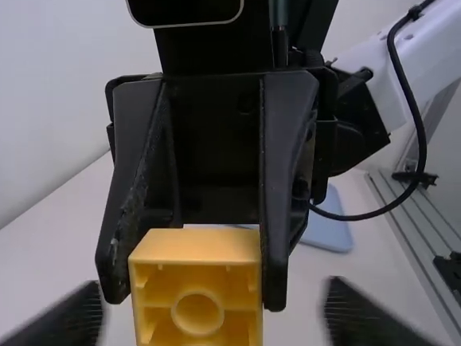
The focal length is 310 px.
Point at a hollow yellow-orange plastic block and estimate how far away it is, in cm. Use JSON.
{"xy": [190, 247], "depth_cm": 7.8}
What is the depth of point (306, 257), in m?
0.532
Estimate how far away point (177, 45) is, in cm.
13.4
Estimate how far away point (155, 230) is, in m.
0.088
